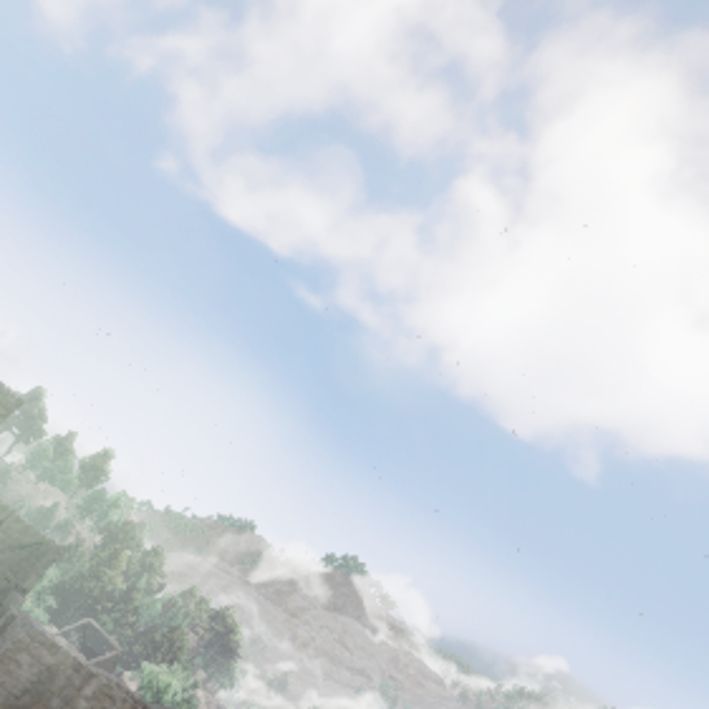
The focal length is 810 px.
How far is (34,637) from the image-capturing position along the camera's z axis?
23.2m

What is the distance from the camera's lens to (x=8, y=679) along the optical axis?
73.6 ft

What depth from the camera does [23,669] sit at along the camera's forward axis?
22.7 m

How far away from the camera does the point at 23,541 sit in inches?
1611

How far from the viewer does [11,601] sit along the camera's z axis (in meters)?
34.2
